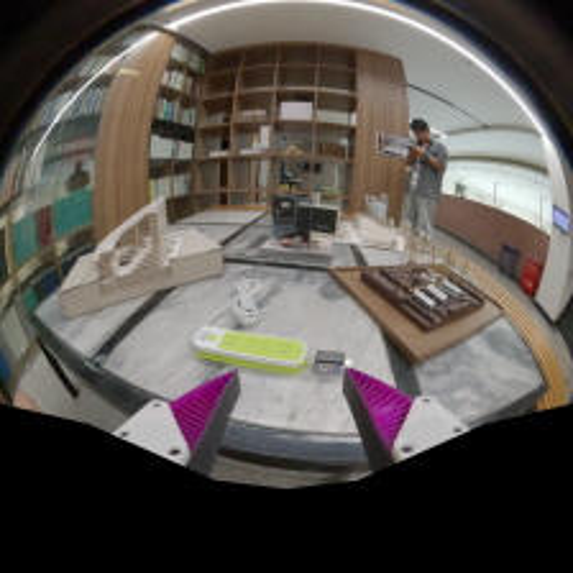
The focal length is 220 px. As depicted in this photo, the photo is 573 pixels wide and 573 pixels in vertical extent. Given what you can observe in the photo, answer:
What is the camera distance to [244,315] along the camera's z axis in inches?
17.81

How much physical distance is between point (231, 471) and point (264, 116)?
3397mm

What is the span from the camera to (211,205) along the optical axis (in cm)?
353.0

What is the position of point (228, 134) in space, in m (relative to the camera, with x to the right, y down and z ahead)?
(-0.928, -2.427, 2.886)

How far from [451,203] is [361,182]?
4.75m

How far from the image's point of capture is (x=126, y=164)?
54.46 inches

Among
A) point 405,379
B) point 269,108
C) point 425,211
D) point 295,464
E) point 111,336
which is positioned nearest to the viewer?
point 295,464

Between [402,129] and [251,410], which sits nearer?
[251,410]

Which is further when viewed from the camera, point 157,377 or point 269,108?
point 269,108

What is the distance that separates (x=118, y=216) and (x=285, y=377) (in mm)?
2034

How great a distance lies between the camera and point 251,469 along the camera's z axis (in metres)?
0.51

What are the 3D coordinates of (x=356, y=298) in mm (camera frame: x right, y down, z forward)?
(183, 31, 567)

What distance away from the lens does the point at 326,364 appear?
343 mm

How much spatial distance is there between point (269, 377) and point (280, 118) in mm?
3285

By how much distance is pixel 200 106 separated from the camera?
2226 mm

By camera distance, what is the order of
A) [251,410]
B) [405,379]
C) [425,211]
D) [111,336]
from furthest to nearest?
1. [425,211]
2. [111,336]
3. [405,379]
4. [251,410]

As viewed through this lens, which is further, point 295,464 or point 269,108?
point 269,108

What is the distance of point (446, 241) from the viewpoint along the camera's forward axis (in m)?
4.31

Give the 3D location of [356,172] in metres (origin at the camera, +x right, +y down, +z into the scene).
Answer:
(0.868, -1.408, 2.432)

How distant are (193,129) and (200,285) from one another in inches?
115.98

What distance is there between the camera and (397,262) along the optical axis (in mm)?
880

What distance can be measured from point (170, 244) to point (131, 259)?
0.16 meters

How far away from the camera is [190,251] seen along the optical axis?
1.985ft
